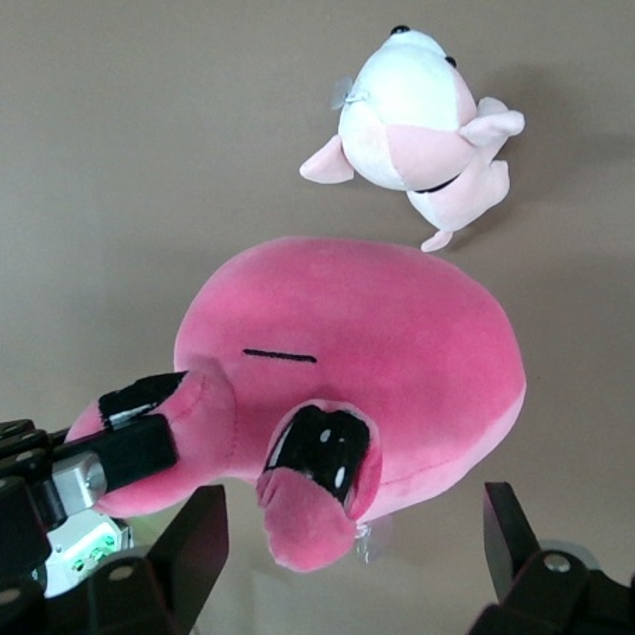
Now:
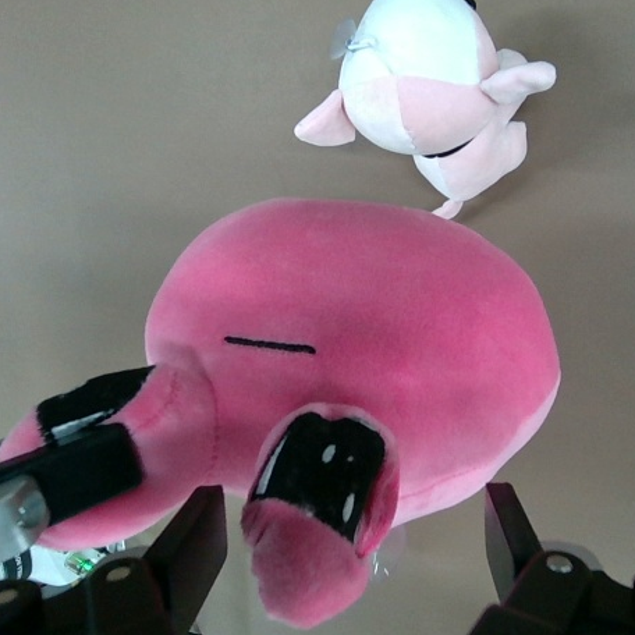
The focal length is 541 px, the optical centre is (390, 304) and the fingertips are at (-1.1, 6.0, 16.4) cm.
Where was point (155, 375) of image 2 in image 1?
[188, 377]
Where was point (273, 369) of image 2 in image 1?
[282, 375]
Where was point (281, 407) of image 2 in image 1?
[289, 404]
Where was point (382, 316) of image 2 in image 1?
[371, 333]
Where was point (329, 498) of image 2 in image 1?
[325, 468]
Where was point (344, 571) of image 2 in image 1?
[335, 524]
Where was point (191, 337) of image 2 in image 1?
[215, 350]
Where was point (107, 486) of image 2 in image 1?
[150, 464]
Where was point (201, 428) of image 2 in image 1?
[223, 421]
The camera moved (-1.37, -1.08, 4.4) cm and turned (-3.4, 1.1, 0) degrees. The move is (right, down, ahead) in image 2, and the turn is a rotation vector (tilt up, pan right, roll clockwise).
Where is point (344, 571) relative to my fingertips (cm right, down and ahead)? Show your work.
Match in image 1: (335, 524)
Lens distortion: small
With the camera's turn undone = (335, 524) rotated by (3.4, -1.1, 0) degrees = (326, 488)
Disparity in y = 488 - 571 = -83 px
Pixels from centre = 488 - 304 = 184 px
Depth = (focal length * move down - pixels from centre * move ahead) / disparity = (541 * (-1.08) - 184 * 4.4) / (-83) = (-584.28 - 809.6) / (-83) = -1393.88 / (-83) = 16.8 cm
Right of the camera = (x - centre x) * depth / focal length = (344 - 390) * 16.8 / 541 = -1.4 cm
Down from the camera = (y - centre y) * depth / focal length = (571 - 304) * 16.8 / 541 = 8.3 cm
Offset = (right, down, depth) - fingertips = (-1.4, 8.3, 16.8) - (-1.1, 6.0, 16.4) = (-0.3, 2.3, 0.4) cm
Would the fingertips close on that exact spot? no
